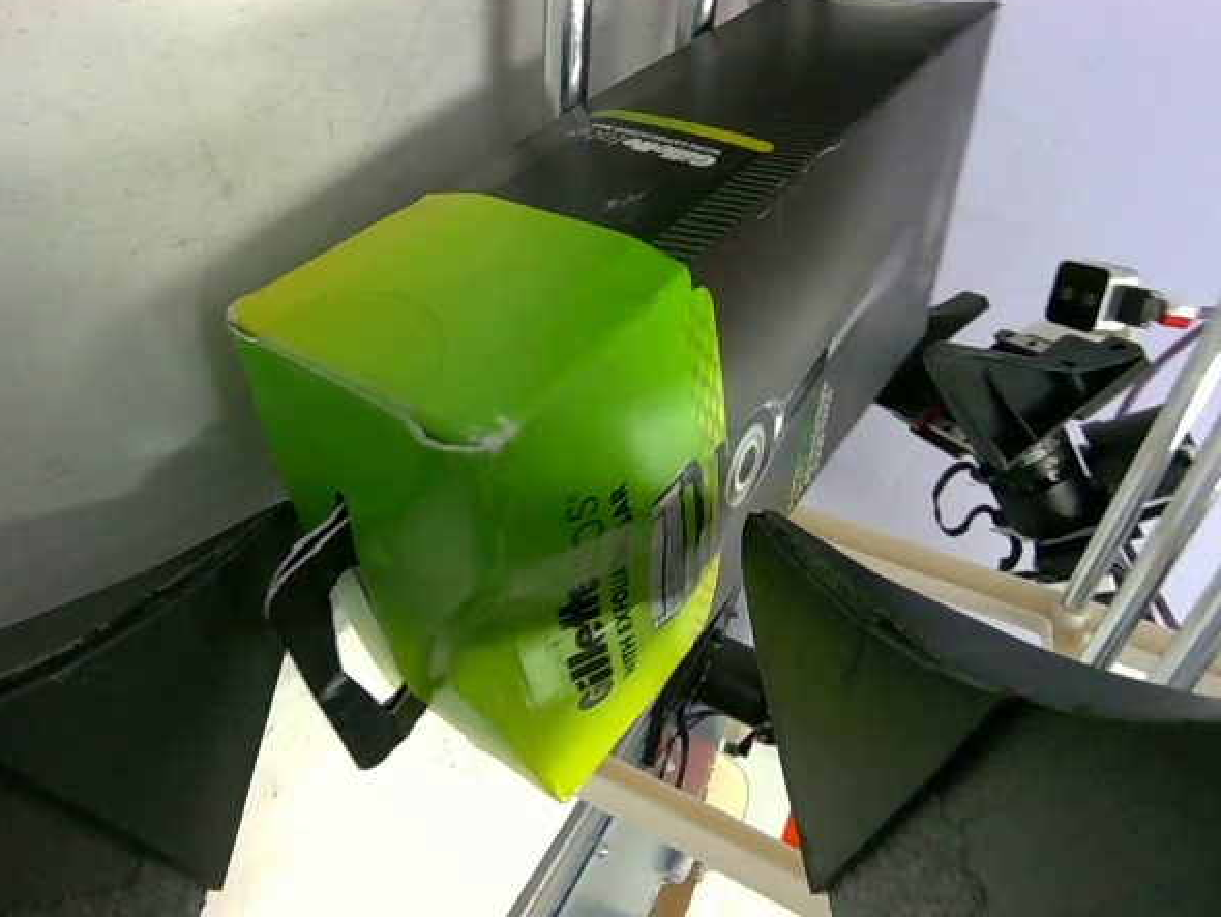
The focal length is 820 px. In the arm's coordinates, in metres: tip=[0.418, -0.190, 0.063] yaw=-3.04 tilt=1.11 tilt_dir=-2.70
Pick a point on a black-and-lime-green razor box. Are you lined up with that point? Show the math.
Black-and-lime-green razor box: pixel (532, 390)
Where the gripper would land, going straight down: (527, 523)
Error right in the image ≈ -0.025 m
Error up in the image ≈ 0.045 m
Image right, in the arm's axes = (cos(yaw), sin(yaw)) = (cos(-3.04), sin(-3.04)) = (-0.995, -0.101)
Image up, in the arm's axes = (-sin(yaw), cos(yaw)) = (0.101, -0.995)
Move = error right × image right + error up × image up = -0.025 × (-0.995, -0.101) + 0.045 × (0.101, -0.995) = (0.029, -0.042) m
Target = tip + move = (0.418, -0.190) + (0.029, -0.042) = (0.447, -0.232) m
Distance to move = √(0.029² + (-0.042)²) = 0.051 m
Lined up (within 0.02 m)? 0.051 ≥ 0.02, so no
